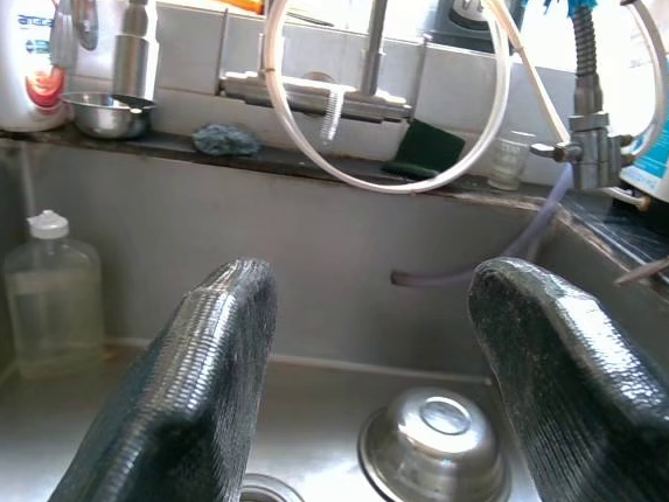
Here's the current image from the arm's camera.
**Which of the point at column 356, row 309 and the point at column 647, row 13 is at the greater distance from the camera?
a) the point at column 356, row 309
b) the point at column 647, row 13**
a)

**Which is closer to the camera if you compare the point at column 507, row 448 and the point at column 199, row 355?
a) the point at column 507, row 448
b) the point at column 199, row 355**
b)

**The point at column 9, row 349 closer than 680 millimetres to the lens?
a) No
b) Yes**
b)

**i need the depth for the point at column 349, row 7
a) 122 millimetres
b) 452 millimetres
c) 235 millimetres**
b)

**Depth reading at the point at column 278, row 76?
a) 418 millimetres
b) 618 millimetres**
a)

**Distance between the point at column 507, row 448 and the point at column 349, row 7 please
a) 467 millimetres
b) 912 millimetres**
a)

